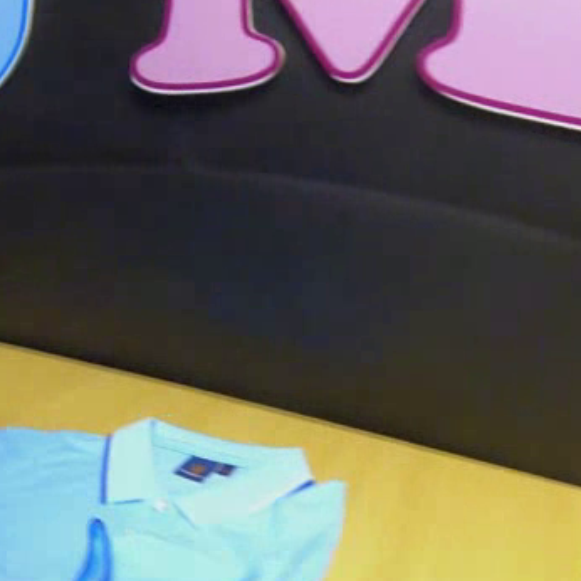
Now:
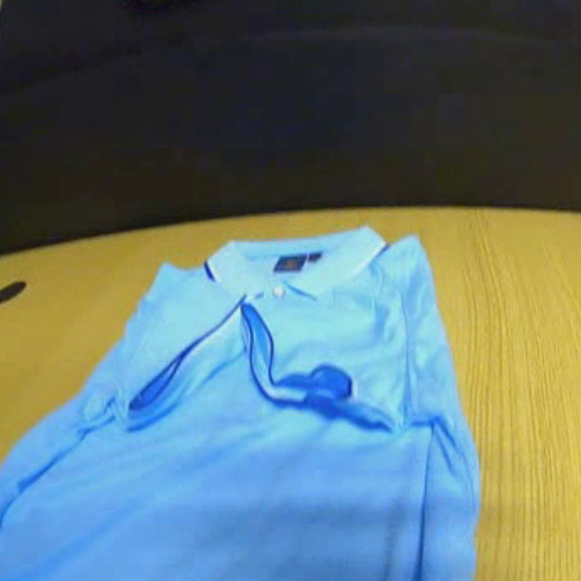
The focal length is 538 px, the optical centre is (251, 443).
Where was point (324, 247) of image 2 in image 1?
[242, 461]
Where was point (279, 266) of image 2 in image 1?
[182, 468]
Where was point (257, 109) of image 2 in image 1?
[227, 268]
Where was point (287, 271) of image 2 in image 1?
[188, 478]
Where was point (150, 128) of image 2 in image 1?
[114, 255]
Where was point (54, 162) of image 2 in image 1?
[18, 259]
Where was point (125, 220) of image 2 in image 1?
[68, 345]
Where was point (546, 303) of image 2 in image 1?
out of view
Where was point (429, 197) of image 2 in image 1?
[388, 419]
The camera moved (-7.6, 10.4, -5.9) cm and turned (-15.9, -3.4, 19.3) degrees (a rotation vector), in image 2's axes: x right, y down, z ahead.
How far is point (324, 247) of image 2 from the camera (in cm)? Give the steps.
In image 1: (242, 461)
Lens distortion: too large to triangulate
Estimated depth ~ 48.6 cm
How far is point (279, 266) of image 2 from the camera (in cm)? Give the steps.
In image 1: (182, 468)
Lens distortion: too large to triangulate
Estimated depth ~ 48.3 cm
